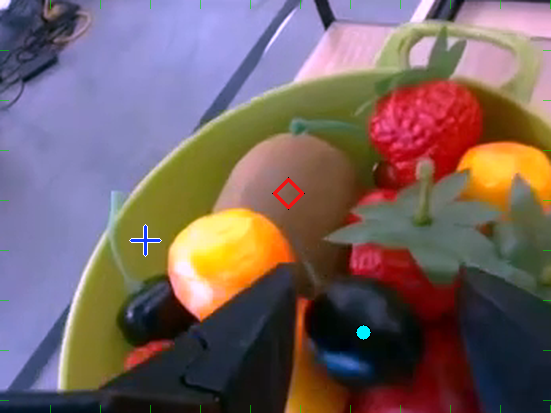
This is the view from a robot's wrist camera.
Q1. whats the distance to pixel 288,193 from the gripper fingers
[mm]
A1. 51 mm.

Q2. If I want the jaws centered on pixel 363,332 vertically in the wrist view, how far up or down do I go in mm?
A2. Down by 2 mm.

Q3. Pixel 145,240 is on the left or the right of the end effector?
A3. Left.

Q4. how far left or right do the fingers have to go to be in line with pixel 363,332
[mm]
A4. Left by 4 mm.

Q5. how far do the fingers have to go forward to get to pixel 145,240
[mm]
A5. 54 mm.

